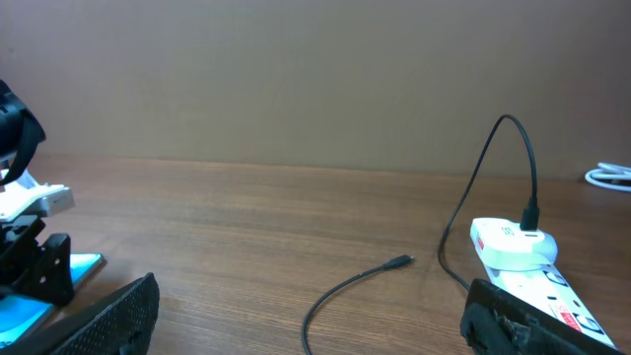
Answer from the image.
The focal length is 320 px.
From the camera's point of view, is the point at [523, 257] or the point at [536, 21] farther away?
Farther: the point at [536, 21]
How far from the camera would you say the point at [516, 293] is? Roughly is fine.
I'd estimate 300 mm.
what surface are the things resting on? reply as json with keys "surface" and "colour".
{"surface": "wood-look tabletop", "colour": "brown"}
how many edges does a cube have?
a cube has twelve edges.
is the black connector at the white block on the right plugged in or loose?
plugged in
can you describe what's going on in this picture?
a brown wood-look table stands against a plain greyish wall, with dark gripper fingers poking in along the bottom edge. on the right, a black cable is plugged into a white block at the end of a white strip, and another black cable end lies loose near the middle. a white cable sits at the far right, and part of some black and white equipment with a blue base shows on the left.
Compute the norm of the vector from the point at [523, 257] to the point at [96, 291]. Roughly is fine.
Estimated: 459 mm.
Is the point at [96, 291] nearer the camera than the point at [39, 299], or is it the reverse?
The point at [39, 299] is closest.
